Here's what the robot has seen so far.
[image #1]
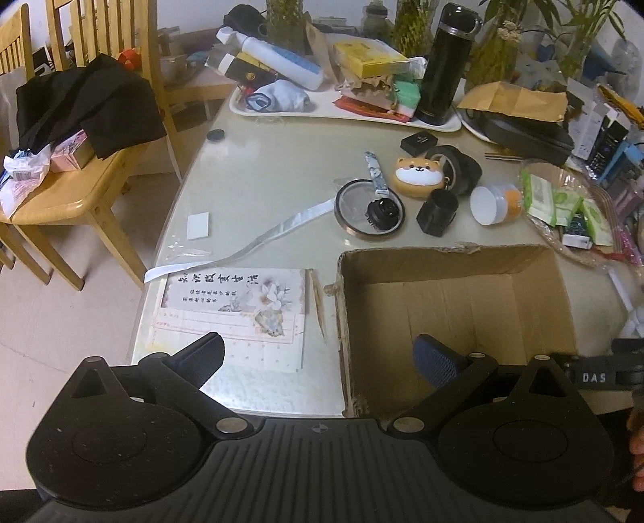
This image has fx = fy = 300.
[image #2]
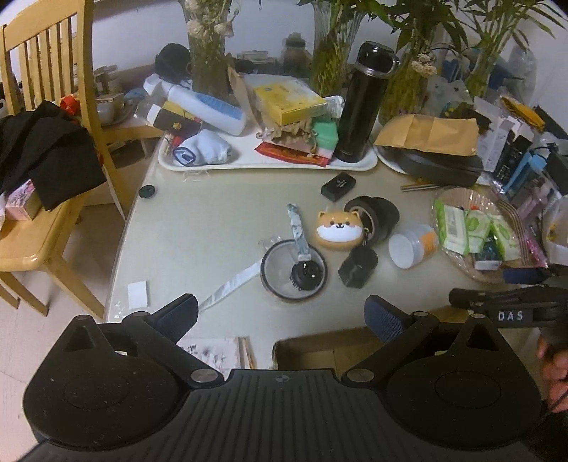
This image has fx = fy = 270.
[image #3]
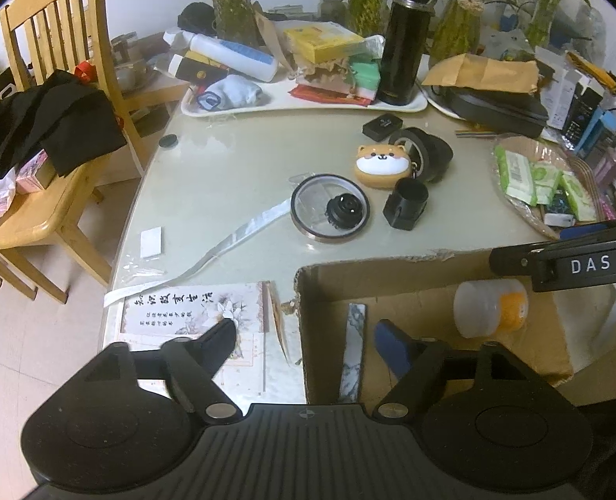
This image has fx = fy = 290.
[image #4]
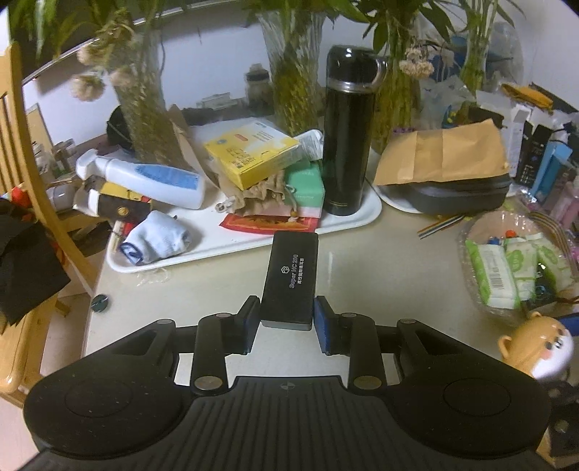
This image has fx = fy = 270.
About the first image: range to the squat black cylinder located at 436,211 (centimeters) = 32
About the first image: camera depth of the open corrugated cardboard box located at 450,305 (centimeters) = 30
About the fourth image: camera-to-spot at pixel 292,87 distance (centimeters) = 36
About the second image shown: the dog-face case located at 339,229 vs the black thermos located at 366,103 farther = black thermos
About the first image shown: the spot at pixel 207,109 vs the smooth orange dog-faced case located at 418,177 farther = spot at pixel 207,109
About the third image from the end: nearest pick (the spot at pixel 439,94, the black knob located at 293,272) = black knob located at 293,272
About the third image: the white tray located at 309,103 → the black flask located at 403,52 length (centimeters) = 18
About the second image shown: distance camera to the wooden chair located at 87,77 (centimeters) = 42
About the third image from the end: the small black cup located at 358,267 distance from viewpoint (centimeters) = 31
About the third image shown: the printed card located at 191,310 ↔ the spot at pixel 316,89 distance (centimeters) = 40
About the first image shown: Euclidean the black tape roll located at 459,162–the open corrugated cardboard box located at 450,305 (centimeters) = 18
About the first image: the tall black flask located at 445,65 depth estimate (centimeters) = 38
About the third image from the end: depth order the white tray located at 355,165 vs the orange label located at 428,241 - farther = white tray
